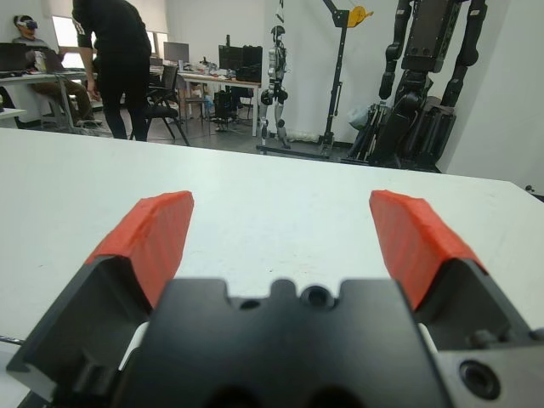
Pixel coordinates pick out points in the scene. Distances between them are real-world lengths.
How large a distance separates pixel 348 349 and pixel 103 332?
6.4 centimetres

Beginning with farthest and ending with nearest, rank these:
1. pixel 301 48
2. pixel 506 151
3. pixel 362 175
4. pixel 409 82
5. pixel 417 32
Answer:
pixel 301 48 → pixel 506 151 → pixel 409 82 → pixel 417 32 → pixel 362 175

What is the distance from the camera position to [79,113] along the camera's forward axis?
393.4 centimetres

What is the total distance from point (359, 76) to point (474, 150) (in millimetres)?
1756

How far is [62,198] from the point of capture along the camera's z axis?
0.378m

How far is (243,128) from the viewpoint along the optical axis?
15.069 ft

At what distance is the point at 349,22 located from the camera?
2834 millimetres

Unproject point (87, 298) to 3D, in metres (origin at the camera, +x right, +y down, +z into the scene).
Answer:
(-0.048, 0.020, 0.063)

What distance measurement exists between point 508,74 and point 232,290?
336.3 centimetres

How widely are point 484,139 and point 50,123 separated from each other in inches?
231.40

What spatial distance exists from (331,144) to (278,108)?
35.98 inches

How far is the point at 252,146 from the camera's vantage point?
358.3 cm

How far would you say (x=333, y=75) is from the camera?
11.636ft

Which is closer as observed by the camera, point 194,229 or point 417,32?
point 194,229

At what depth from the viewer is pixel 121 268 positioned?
0.239 feet

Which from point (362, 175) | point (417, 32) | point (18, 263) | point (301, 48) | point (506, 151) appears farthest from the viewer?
point (301, 48)

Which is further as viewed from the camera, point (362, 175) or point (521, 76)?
point (521, 76)

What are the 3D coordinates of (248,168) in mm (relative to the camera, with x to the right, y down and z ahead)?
(-68, -111, 551)

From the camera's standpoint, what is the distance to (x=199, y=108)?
4890mm

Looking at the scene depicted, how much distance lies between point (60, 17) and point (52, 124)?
1.536 m

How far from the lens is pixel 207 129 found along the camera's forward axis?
4.330 meters

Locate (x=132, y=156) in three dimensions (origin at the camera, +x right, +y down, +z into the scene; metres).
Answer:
(-0.329, -0.140, 0.563)

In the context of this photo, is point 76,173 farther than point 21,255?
Yes
